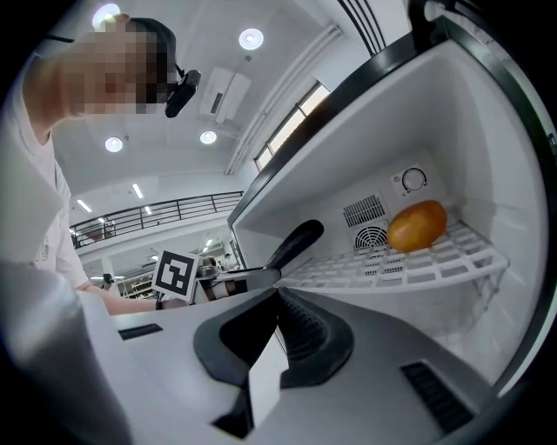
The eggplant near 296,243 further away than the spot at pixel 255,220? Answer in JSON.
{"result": false}
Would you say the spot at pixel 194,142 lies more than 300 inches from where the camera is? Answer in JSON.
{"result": false}
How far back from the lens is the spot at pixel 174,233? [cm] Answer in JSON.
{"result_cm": 345.5}
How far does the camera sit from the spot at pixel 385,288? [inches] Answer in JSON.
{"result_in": 4.2}
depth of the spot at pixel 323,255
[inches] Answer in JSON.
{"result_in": 14.1}
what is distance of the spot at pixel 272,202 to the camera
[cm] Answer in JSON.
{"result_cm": 20.9}
